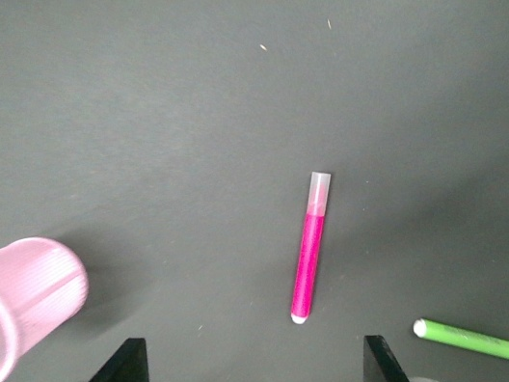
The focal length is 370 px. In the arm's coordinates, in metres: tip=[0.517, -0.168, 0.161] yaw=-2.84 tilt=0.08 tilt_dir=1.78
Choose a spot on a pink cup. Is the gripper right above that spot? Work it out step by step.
Pink cup: pixel (28, 286)
Going straight down, the gripper lands at: (270, 258)
Gap right in the image ≈ -0.170 m
Gap up in the image ≈ 0.001 m
Image right, in the arm's axes = (cos(yaw), sin(yaw)) = (cos(-2.84), sin(-2.84)) = (-0.955, -0.297)
Image up, in the arm's axes = (-sin(yaw), cos(yaw)) = (0.297, -0.955)
Move = gap right · image right + gap up · image up = -0.170 · (-0.955, -0.297) + 0.001 · (0.297, -0.955) = (0.163, 0.050) m
Goal = tip + move = (0.517, -0.168) + (0.163, 0.050) = (0.680, -0.118) m
Distance to move = √(0.163² + 0.050²) = 0.170 m
Lined up (within 0.02 m)? 0.170 ≥ 0.02, so no
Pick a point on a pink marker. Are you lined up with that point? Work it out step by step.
Pink marker: pixel (319, 186)
Going straight down, the gripper lands at: (270, 258)
Gap right in the image ≈ 0.043 m
Gap up in the image ≈ 0.063 m
Image right, in the arm's axes = (cos(yaw), sin(yaw)) = (cos(-2.84), sin(-2.84)) = (-0.955, -0.297)
Image up, in the arm's axes = (-sin(yaw), cos(yaw)) = (0.297, -0.955)
Move = gap right · image right + gap up · image up = 0.043 · (-0.955, -0.297) + 0.063 · (0.297, -0.955) = (-0.022, -0.073) m
Goal = tip + move = (0.517, -0.168) + (-0.022, -0.073) = (0.495, -0.241) m
Distance to move = √((-0.022)² + (-0.073)²) = 0.076 m
Lined up (within 0.02 m)? 0.076 ≥ 0.02, so no
